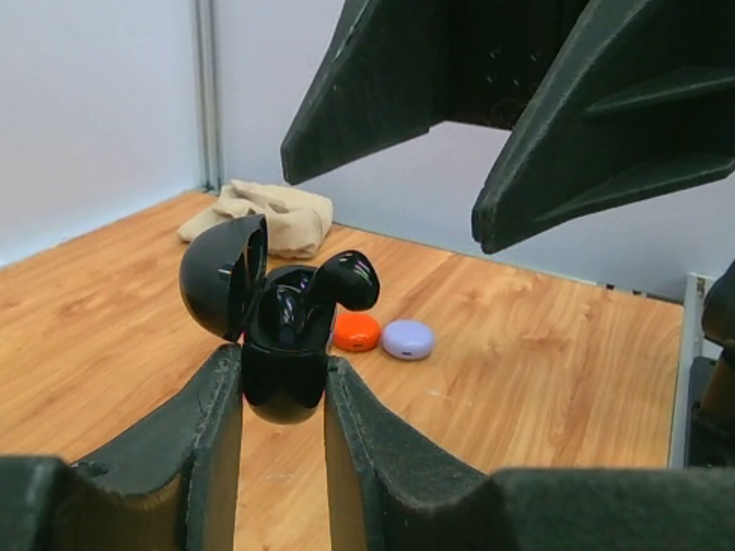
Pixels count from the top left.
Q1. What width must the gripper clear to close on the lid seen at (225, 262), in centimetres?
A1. 2.0 centimetres.

